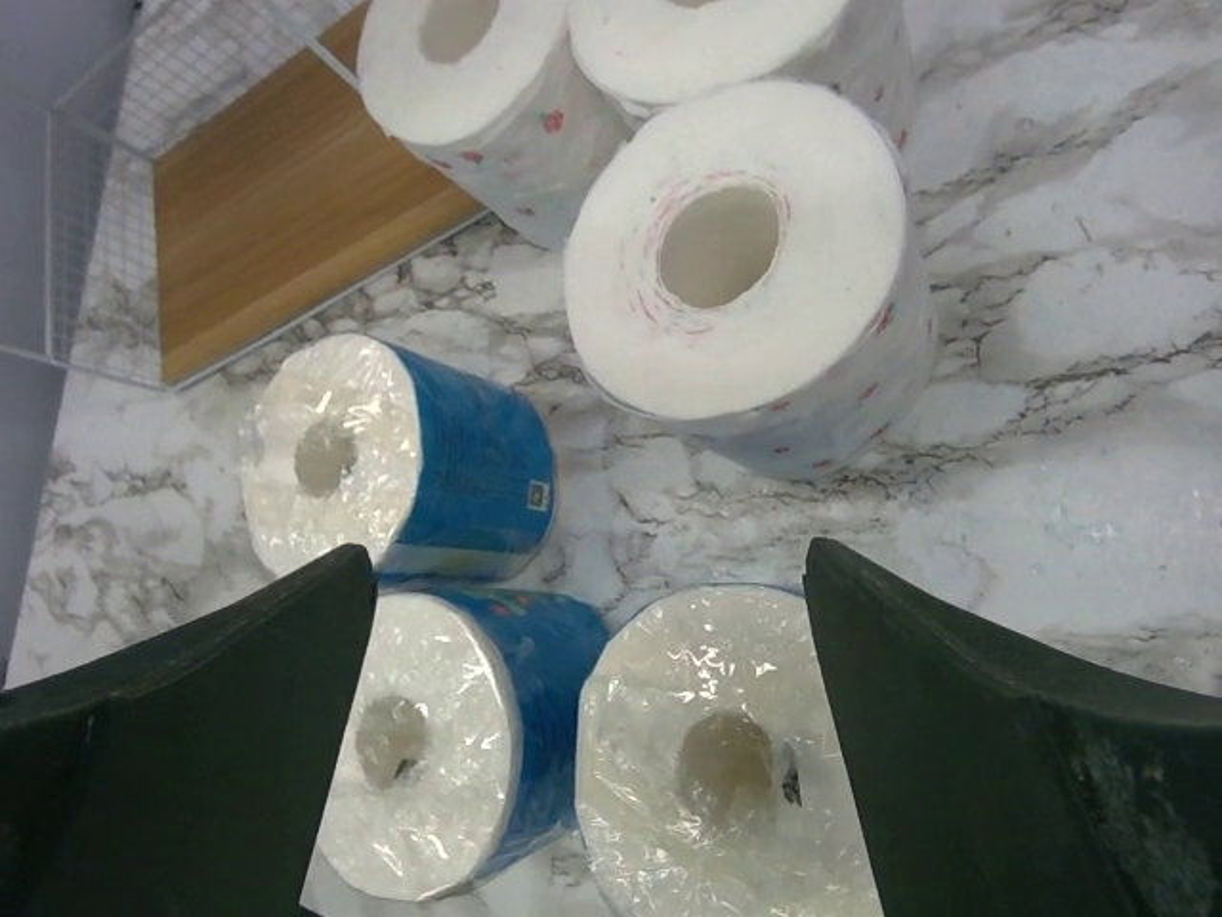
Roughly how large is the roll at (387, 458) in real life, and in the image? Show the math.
Actual size ≈ 14.2 cm
Opposite edges: (244, 451), (555, 467)
Size in pixels = √((555 - 244)² + (467 - 451)²) = 311 px
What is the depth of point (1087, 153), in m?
0.292
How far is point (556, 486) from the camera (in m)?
0.377
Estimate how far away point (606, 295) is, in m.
0.248
